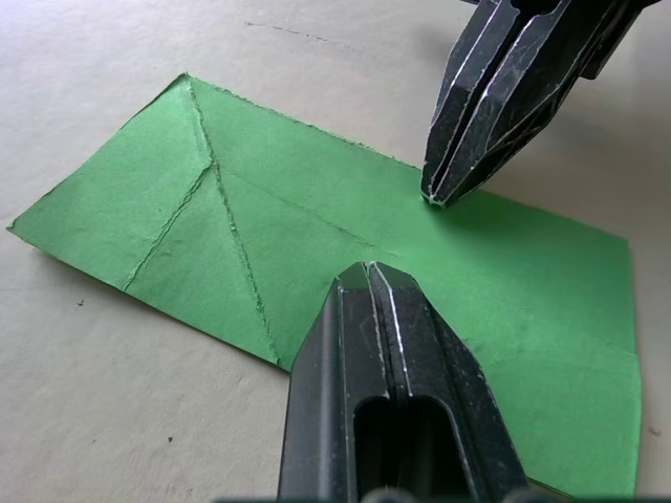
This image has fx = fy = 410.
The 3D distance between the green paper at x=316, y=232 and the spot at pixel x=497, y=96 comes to 5.7 cm.
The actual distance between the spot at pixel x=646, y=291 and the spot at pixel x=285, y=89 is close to 12.8 cm.
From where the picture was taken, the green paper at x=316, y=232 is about 10.8 cm away.
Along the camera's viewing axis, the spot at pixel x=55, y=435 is 8.4 cm out.
